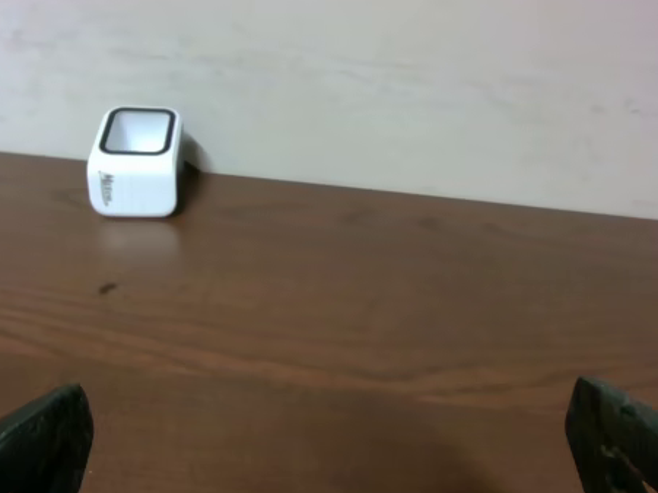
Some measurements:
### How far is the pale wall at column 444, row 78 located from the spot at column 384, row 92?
2.6 inches.

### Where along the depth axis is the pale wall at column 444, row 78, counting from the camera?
20.4 inches.

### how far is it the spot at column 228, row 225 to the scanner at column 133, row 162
4.4 inches.

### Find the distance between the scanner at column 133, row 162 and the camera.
18.4 inches.

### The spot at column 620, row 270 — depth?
19.0 inches.

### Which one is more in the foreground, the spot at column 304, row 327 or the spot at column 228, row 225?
The spot at column 304, row 327.

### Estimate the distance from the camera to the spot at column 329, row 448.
10.9 inches.

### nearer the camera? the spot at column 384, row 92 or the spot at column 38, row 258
The spot at column 38, row 258.

